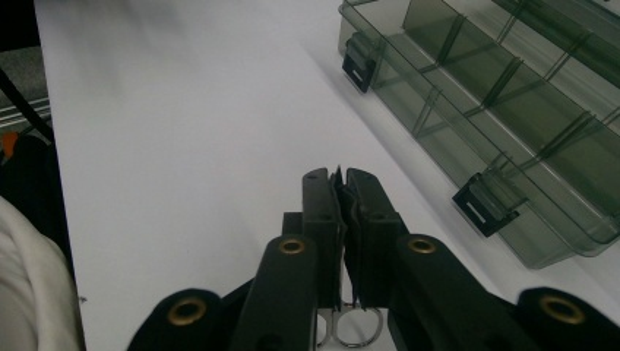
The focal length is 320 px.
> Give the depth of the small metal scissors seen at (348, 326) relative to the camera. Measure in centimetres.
Somewhere near 14.3 centimetres.
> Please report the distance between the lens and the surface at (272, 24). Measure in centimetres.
25.9 centimetres.
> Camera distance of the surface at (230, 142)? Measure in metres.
Roughly 0.193 metres from the viewpoint.
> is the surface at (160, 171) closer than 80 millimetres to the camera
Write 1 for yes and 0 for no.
0
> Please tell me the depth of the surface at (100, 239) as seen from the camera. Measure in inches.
Looks like 6.2 inches.
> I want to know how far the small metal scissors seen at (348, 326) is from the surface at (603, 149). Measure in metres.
I'd say 0.159 metres.
